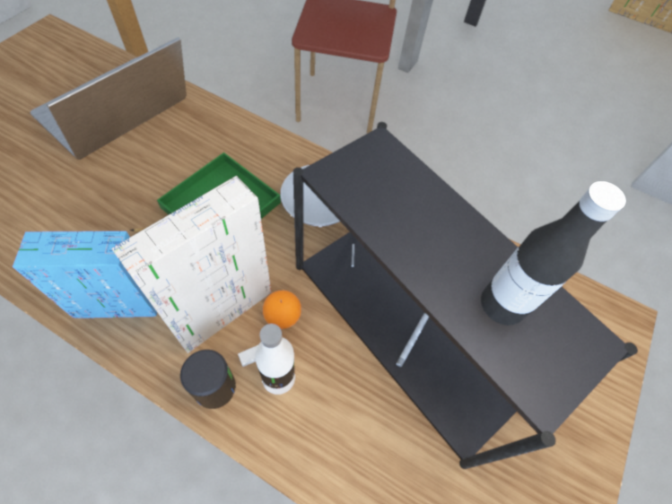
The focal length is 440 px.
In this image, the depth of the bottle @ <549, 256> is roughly 0.438 m.
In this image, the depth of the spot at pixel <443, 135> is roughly 2.342 m.
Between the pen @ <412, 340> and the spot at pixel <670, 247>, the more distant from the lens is the spot at pixel <670, 247>.
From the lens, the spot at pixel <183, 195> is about 1.002 m away.
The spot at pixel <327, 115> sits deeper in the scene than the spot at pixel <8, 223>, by 1.424 m.
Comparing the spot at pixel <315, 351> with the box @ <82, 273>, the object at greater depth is the spot at pixel <315, 351>.
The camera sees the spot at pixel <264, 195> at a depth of 1.017 m.
